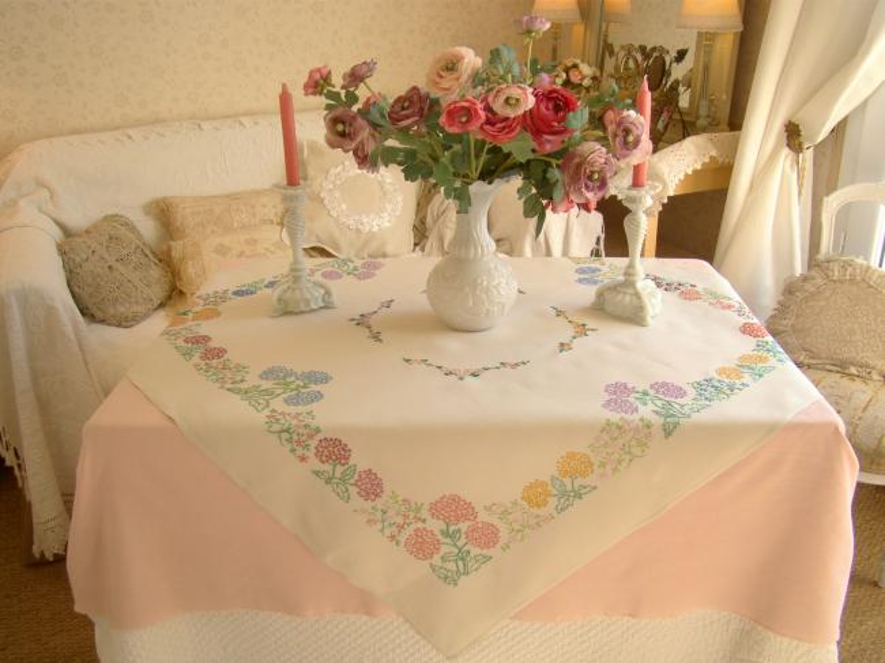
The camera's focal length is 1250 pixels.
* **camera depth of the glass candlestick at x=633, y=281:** 82.8 in
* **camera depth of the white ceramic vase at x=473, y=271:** 79.2 in
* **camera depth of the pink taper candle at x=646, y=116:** 77.4 in
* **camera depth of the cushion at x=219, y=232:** 122.1 in
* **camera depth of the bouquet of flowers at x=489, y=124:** 71.1 in
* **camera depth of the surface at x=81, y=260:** 109.1 in
